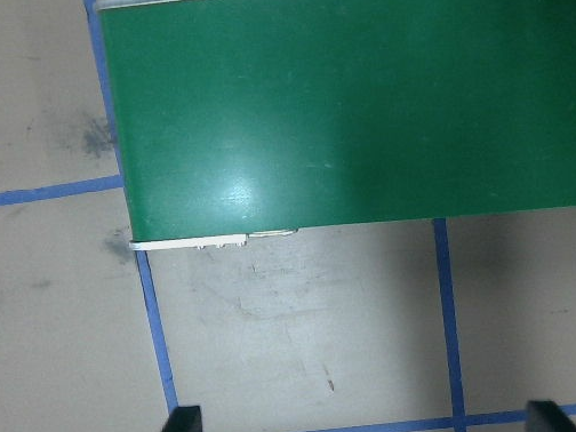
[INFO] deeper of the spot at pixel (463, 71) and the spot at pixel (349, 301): The spot at pixel (349, 301).
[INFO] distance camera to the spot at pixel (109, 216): 0.440 m.
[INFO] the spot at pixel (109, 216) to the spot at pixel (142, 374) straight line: 0.138 m.
